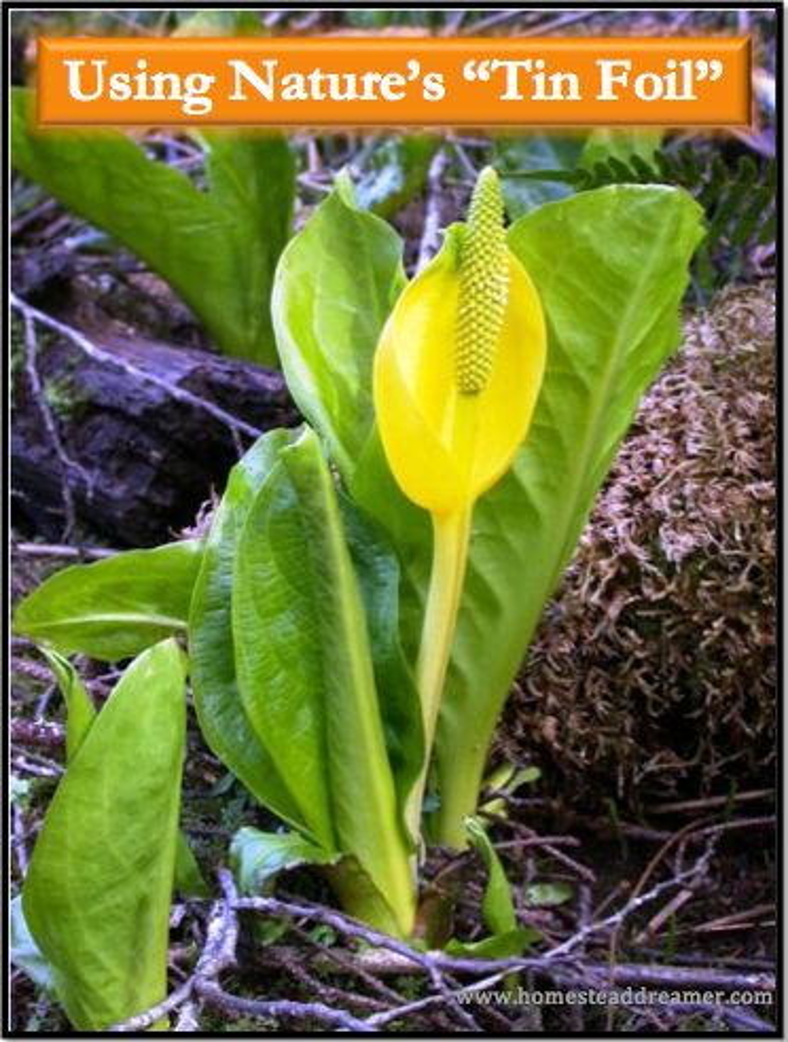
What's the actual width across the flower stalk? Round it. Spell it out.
Seven centimetres.
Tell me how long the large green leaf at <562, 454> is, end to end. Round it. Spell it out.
Thirty-five centimetres.
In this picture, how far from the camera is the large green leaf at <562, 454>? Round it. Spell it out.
One hundred thirteen centimetres.
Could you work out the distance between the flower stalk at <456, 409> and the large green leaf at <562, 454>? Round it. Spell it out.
Eight centimetres.
